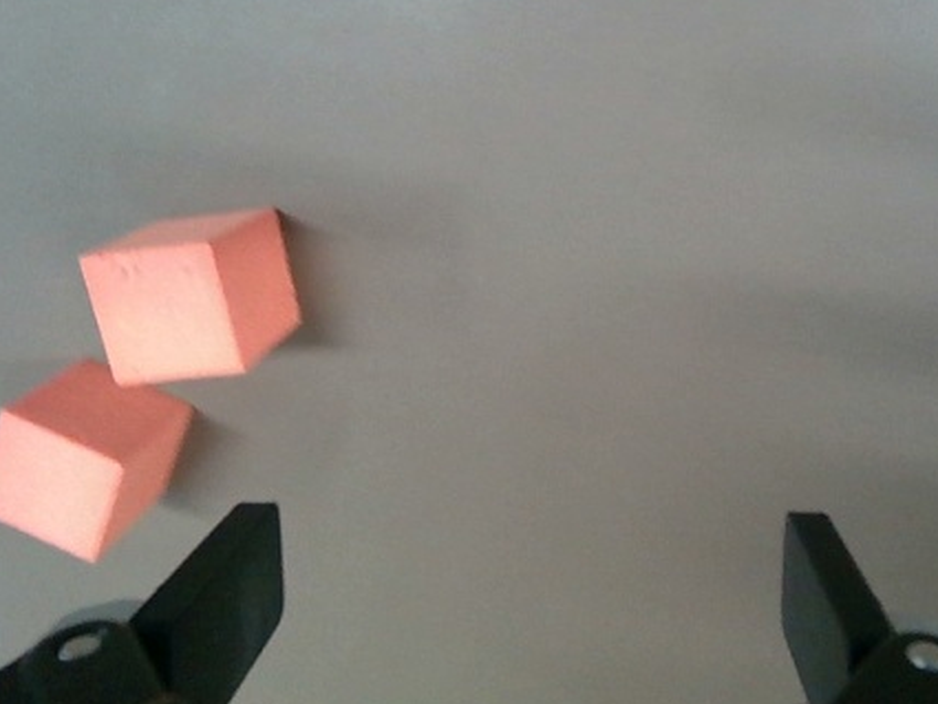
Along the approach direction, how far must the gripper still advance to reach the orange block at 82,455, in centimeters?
It's 22.0 cm.
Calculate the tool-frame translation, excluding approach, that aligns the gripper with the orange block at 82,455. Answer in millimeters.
Shift 221 mm left and 60 mm down.
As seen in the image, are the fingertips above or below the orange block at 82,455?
In the image, the fingertips are below the orange block at 82,455.
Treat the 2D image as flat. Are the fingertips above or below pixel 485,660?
In the 2D image, the fingertips are above pixel 485,660.
